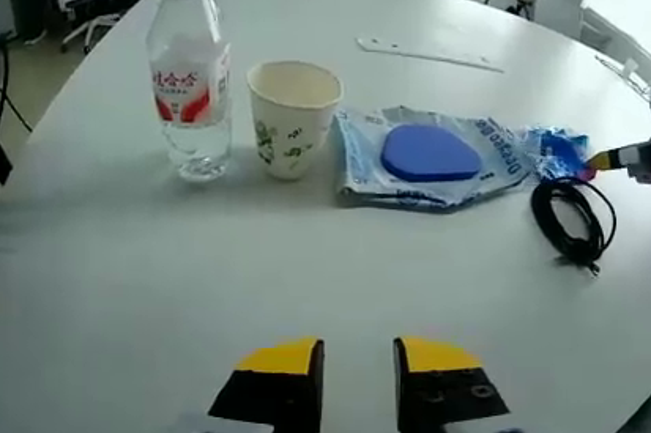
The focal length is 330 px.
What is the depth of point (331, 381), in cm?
17.7
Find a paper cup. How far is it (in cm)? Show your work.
Position in the image: (295, 95)
Endpoints: (254, 120), (331, 120)
Span in the image = 331 - 254 = 77 px
True span: about 5.8 cm
Depth = focal length * true span / span in the image = 330 * 5.8 / 77 = 24.9 cm
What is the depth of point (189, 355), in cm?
16.6
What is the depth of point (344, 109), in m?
0.353
